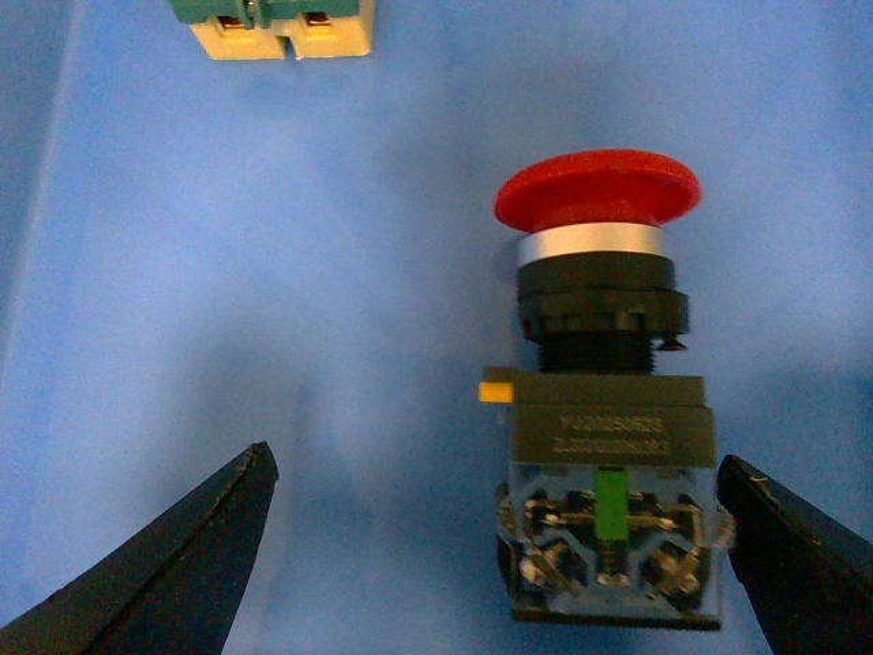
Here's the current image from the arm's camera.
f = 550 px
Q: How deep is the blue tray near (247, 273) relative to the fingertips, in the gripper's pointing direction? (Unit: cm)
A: Approximately 4.6 centimeters.
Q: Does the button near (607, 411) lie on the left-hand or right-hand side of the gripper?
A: Right.
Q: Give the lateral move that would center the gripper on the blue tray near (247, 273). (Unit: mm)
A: Left by 55 millimeters.
